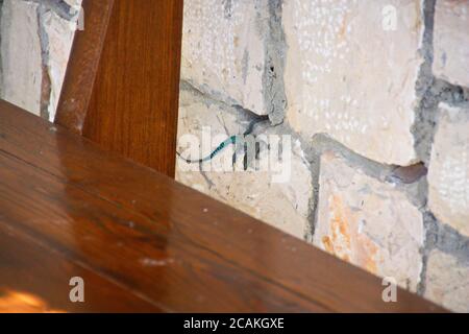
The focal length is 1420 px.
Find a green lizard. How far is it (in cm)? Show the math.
Pixel: (225, 143)
Edge pixels: (188, 163), (267, 119)
Span in the image = √((267 - 188)² + (163 - 119)²) = 90 px
True span ≈ 16.5 cm
Distance = focal length · true span / span in the image = 1420 · 16.5 / 90 = 260.3 cm
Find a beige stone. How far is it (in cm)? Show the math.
Pixel: (239, 181)
Edge pixels: (179, 117), (307, 224)
Span in the image = √((307 - 179)² + (224 - 117)²) = 167 px
True span ≈ 30.3 cm
Distance = focal length · true span / span in the image = 1420 · 30.3 / 167 = 257.6 cm
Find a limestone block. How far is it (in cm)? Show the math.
Pixel: (368, 222)
Edge pixels: (320, 169), (419, 280)
Span in the image = √((419 - 320)² + (280 - 169)²) = 149 px
True span ≈ 24.1 cm
Distance = focal length · true span / span in the image = 1420 · 24.1 / 149 = 229.7 cm
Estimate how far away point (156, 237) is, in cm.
165.6
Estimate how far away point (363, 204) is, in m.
2.319
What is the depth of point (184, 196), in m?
1.742
